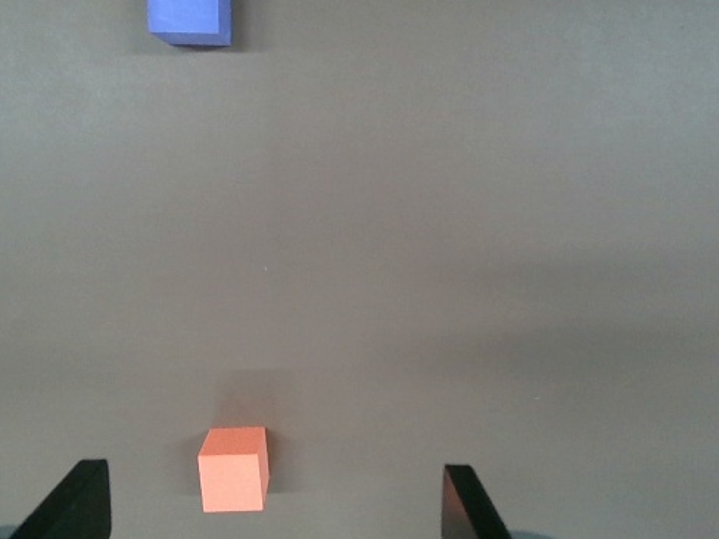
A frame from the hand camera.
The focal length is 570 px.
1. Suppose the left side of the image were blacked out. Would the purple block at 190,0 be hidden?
yes
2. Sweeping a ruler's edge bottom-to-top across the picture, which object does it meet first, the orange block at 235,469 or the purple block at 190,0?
the orange block
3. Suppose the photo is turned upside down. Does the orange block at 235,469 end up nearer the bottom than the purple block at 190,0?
no
